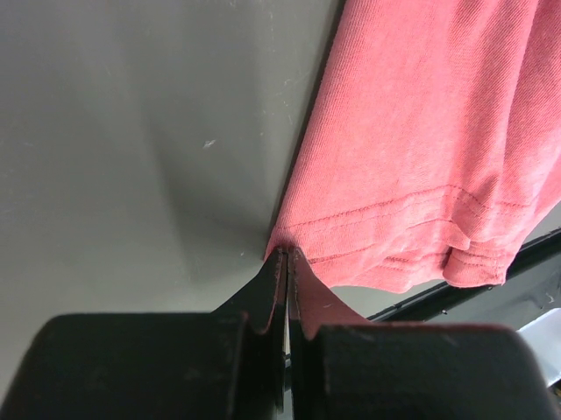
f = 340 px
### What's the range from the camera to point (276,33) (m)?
0.097 metres

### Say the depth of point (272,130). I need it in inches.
4.5 inches

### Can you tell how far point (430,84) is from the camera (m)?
0.130 metres

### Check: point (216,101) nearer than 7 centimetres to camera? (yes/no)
no

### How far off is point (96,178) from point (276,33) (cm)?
6.6 centimetres

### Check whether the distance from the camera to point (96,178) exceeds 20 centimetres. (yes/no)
no

